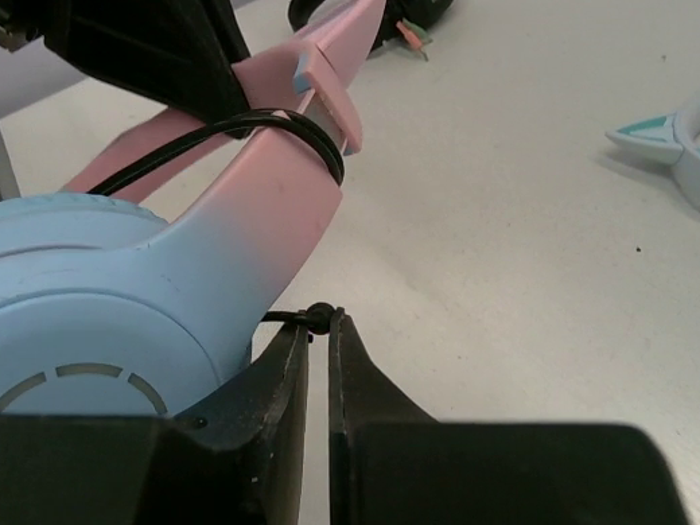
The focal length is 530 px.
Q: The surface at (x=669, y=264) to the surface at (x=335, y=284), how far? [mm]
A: 206
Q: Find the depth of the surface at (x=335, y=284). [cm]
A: 35.7
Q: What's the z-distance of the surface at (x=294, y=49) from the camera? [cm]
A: 18.2
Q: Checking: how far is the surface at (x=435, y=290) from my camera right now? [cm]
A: 33.7
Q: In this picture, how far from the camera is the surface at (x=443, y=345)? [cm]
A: 30.9
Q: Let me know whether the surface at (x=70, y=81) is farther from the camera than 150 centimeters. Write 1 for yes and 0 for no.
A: 0
